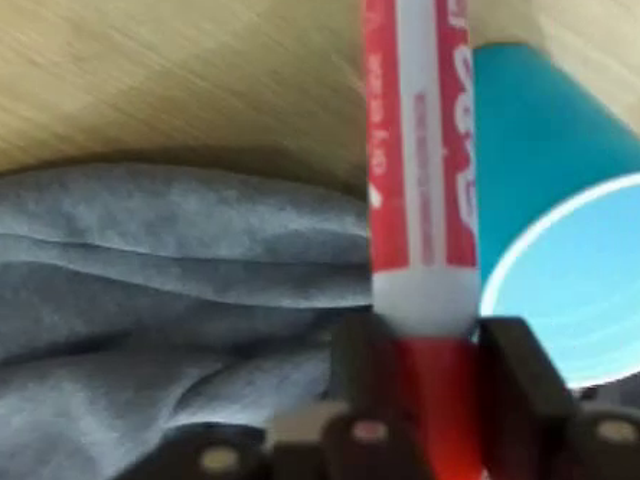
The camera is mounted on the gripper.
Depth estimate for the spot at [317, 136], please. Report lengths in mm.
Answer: roughly 439mm
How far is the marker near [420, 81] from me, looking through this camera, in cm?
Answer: roughly 16.7cm
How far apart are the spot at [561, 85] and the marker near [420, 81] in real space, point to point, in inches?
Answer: roughly 9.6in
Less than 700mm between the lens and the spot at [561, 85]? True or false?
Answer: true
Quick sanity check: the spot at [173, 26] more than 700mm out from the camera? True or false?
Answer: false
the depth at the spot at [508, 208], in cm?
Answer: roughly 35.7cm
